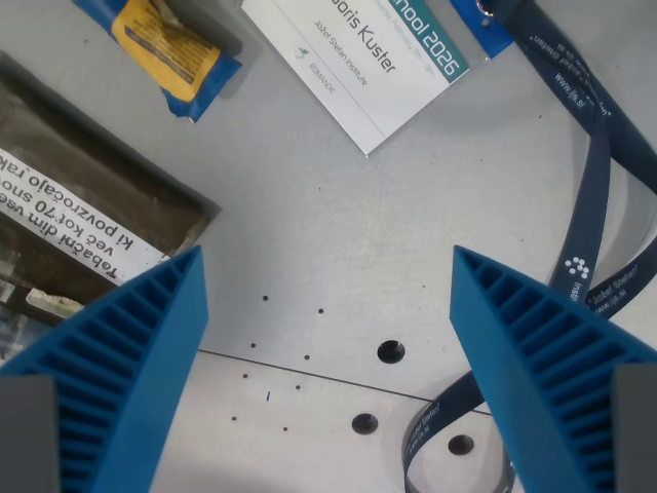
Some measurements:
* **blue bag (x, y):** x=164, y=47
